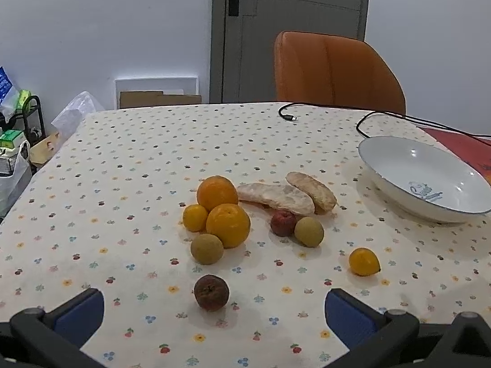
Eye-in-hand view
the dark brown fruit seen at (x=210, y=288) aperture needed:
0.027 metres
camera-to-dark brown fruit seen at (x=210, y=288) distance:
0.240 metres
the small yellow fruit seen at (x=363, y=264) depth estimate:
0.270 metres
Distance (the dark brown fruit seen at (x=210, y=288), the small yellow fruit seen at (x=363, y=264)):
0.135 metres
